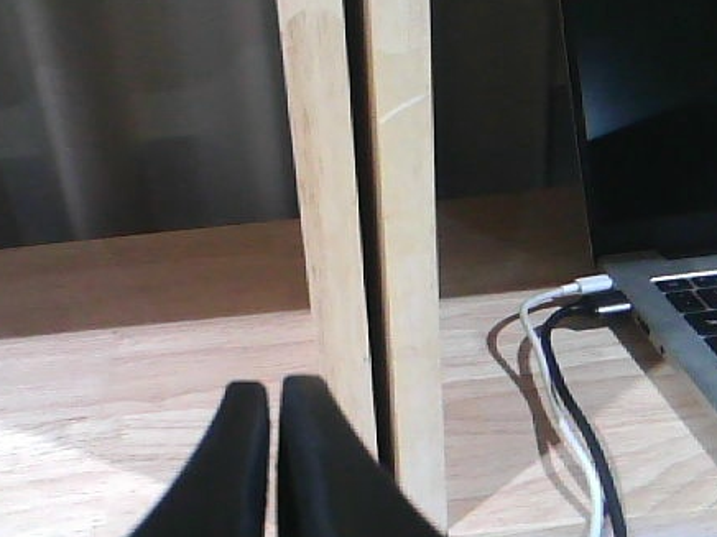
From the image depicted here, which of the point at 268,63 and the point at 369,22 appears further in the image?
the point at 268,63

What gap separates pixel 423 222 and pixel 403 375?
0.188ft

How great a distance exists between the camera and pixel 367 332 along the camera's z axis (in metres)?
0.29

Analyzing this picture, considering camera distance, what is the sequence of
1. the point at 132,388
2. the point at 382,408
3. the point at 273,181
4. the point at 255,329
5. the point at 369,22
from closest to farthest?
the point at 369,22 < the point at 382,408 < the point at 132,388 < the point at 255,329 < the point at 273,181

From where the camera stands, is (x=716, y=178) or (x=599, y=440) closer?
(x=599, y=440)

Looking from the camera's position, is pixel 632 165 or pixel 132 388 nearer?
pixel 132 388

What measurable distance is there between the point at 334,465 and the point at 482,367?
1.066 ft

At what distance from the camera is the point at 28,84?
0.59 meters

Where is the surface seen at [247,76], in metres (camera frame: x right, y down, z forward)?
(-0.085, -0.147, 0.613)

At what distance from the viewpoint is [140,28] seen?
1.923 feet

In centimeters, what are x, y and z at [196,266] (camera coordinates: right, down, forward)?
(-10.6, -0.1, 52.6)

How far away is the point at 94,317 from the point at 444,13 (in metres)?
0.33

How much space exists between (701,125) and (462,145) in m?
0.20

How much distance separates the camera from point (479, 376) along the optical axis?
0.40 m

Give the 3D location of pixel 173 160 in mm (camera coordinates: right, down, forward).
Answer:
(-147, -86, 636)

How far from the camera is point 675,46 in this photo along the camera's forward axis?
463 millimetres

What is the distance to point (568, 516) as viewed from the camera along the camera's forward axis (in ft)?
1.07

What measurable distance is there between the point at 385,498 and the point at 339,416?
0.02 metres

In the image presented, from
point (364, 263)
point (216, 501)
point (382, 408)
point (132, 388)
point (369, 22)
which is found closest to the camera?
point (216, 501)

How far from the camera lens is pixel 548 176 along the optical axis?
0.66 m

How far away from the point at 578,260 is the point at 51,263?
342 millimetres

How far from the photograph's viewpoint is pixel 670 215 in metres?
0.47

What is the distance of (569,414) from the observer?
1.207 feet
